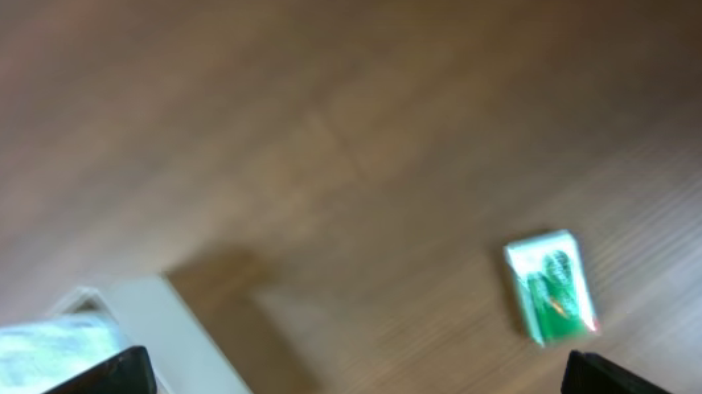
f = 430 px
Operator: How far off is pixel <479, 341> from whoever took this picture? Round it.
Robot: 40 centimeters
Operator: quick check: pixel <132, 118> or pixel <596, 316> closer to cam?
Robot: pixel <596, 316>
Operator: Estimate the camera's range to pixel <698, 245>. Round it.
Robot: 37 centimeters
